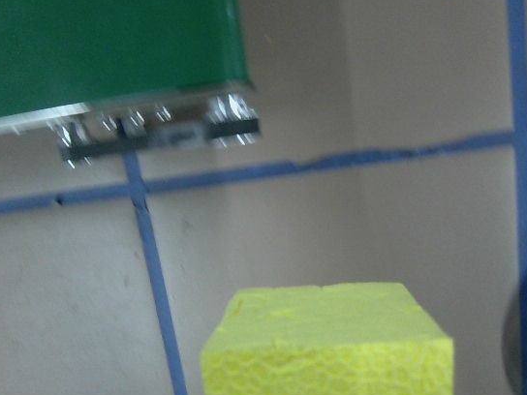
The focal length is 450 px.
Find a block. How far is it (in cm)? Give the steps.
Pixel: (326, 367)
Edges: (201, 368), (453, 368)
Apparent span = 453 - 201 = 252 px
Physical span ~ 6.1 cm
Distance from the camera = focal length * physical span / apparent span = 450 * 6.1 / 252 = 10.9 cm
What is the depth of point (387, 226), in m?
0.287
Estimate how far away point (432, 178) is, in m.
0.277
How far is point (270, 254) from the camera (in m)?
0.300
